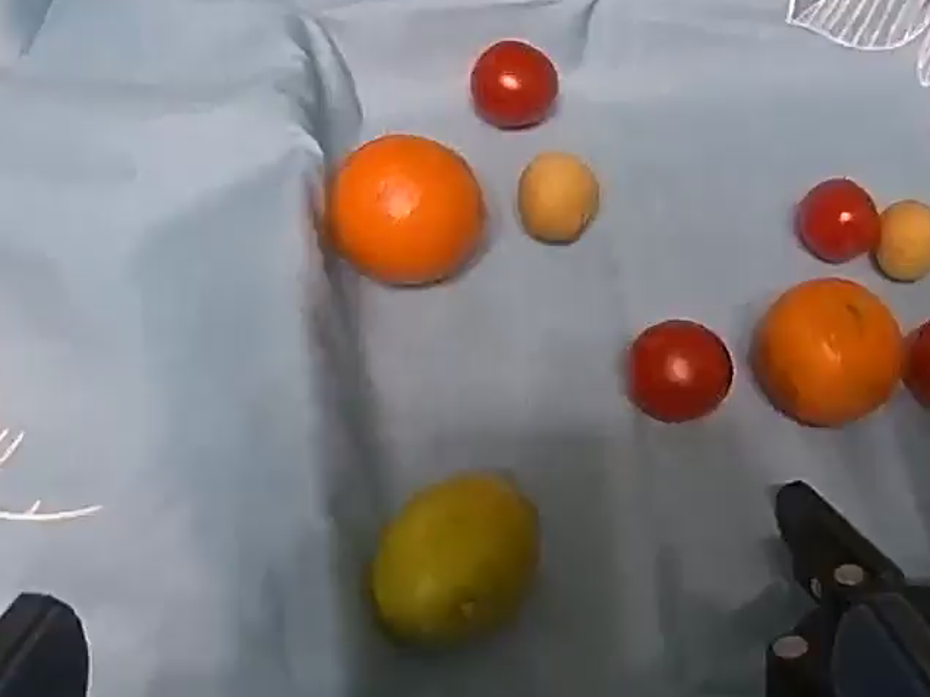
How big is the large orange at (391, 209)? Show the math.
Real size ≈ 4.6 cm
Edge pixels: (327, 209), (484, 209)
Apparent size = 484 − 327 = 157 px
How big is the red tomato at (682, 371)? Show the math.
Real size ≈ 2.9 cm
Edge pixels: (627, 371), (733, 371)
Apparent size = 733 − 627 = 106 px
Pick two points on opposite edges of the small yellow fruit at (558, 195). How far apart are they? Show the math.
Real size ≈ 2.8 cm
Edge pixels: (558, 153), (558, 243)
Apparent size = 243 − 153 = 90 px
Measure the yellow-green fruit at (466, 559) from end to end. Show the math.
Real size ≈ 3.7 cm
Edge pixels: (374, 559), (538, 559)
Apparent size = 538 − 374 = 164 px
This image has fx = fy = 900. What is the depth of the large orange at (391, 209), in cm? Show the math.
Depth = focal length × real size / apparent size = 900 × 4.6 / 157 = 26.4 cm
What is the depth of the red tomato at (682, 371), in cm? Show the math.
Depth = focal length × real size / apparent size = 900 × 2.9 / 106 = 24.6 cm
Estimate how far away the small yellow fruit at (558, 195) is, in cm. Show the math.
Depth = focal length × real size / apparent size = 900 × 2.8 / 90 = 28.0 cm
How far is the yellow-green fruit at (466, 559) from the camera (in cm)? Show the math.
Depth = focal length × real size / apparent size = 900 × 3.7 / 164 = 20.3 cm
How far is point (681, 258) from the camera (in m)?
0.283
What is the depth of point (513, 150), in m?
0.310
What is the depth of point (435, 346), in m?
0.260
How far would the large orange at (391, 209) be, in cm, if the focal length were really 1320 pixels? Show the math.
Depth = focal length × real size / apparent size = 1320 × 4.6 / 157 = 38.7 cm
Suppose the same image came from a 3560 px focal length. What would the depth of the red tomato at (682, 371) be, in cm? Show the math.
Depth = focal length × real size / apparent size = 3560 × 2.9 / 106 = 97.4 cm
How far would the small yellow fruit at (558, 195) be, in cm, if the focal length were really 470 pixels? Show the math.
Depth = focal length × real size / apparent size = 470 × 2.8 / 90 = 14.6 cm
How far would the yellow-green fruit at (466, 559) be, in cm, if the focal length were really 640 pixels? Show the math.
Depth = focal length × real size / apparent size = 640 × 3.7 / 164 = 14.4 cm
